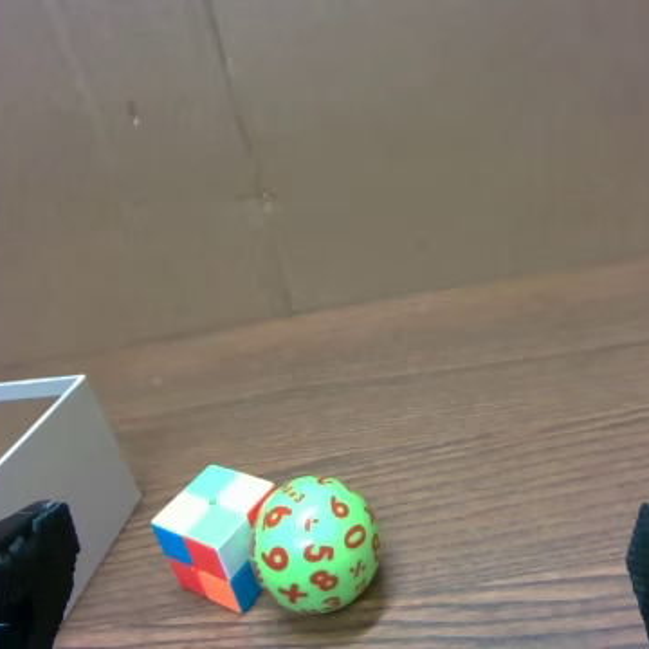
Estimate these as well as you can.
(1) Trimming the picture from its left side, which would disappear sooner: the green numbered ball at pixel (x=316, y=530) or the colourful puzzle cube at pixel (x=202, y=525)?
Solution: the colourful puzzle cube
(2) If the green numbered ball at pixel (x=316, y=530) and the colourful puzzle cube at pixel (x=202, y=525) traded places, would the colourful puzzle cube at pixel (x=202, y=525) end up to the right or left of the green numbered ball at pixel (x=316, y=530)?
Solution: right
